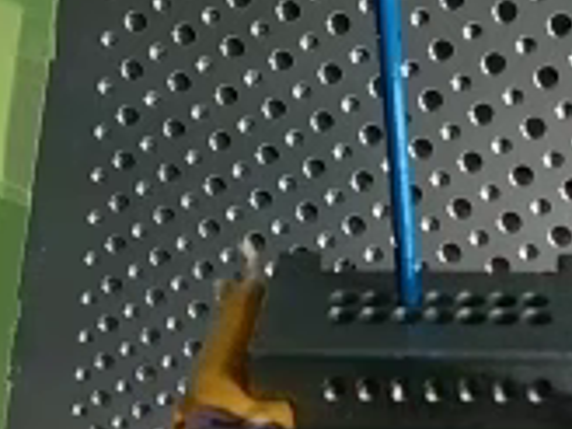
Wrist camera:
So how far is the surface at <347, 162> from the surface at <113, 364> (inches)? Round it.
approx 6 inches
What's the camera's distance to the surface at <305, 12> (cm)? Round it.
Around 39 centimetres.
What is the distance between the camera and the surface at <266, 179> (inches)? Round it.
I'd estimate 17 inches.
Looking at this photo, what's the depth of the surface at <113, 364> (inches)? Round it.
That's 20 inches.
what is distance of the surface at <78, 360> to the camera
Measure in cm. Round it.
I'd estimate 50 centimetres.
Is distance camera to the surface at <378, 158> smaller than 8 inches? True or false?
false
